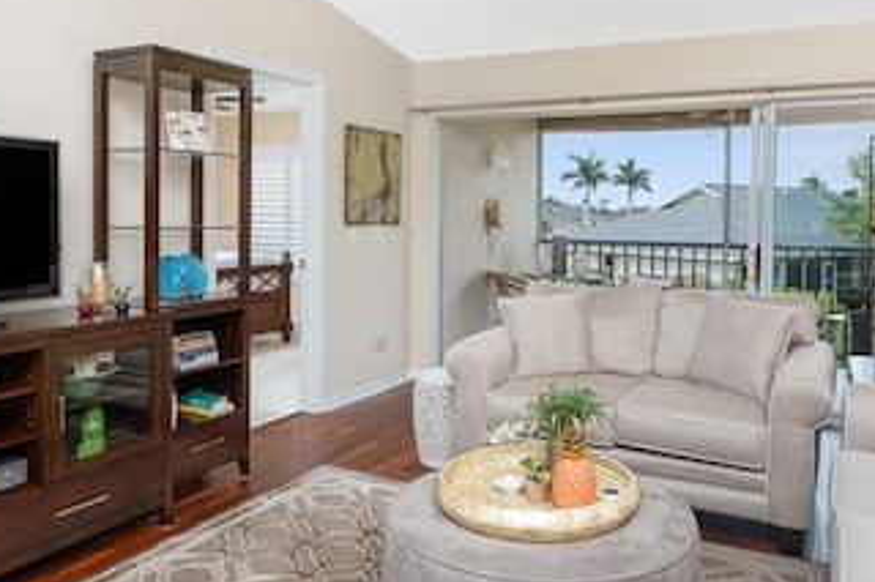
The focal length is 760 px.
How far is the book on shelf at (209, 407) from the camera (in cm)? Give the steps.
Edge pixels: (177, 413), (234, 402)
Real size ≈ 26.2 cm
Apparent size = √((234 - 177)² + (413 - 402)²) = 58 px
Distance from the camera = focal length · real size / apparent size = 760 · 26.2 / 58 = 343.3 cm
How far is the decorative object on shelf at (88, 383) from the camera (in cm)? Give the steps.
Edge pixels: (63, 377), (111, 377)
Real size ≈ 17.9 cm
Apparent size = 111 - 63 = 48 px
Distance from the camera = focal length · real size / apparent size = 760 · 17.9 / 48 = 283.4 cm
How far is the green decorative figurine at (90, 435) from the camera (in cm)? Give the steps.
Edge pixels: (94, 403), (89, 458)
Real size ≈ 20.6 cm
Apparent size = √((94 - 89)² + (458 - 403)²) = 55 px
Distance from the camera = focal length · real size / apparent size = 760 · 20.6 / 55 = 284.7 cm
